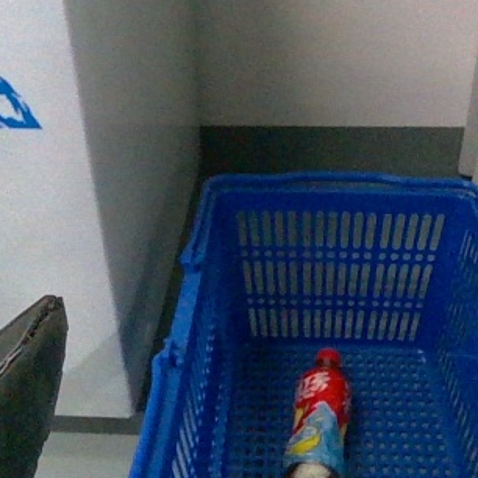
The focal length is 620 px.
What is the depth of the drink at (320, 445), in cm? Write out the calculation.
Real size: about 5.6 cm
Edge pixels: (288, 444), (343, 447)
Size in the image = sqrt((343 - 288)^2 + (447 - 444)^2) = 55 px
Depth = focal length * real size / size in the image = 620 * 5.6 / 55 = 63.1 cm
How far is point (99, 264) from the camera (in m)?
0.54
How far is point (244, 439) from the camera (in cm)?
68.3
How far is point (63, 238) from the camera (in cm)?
51.6
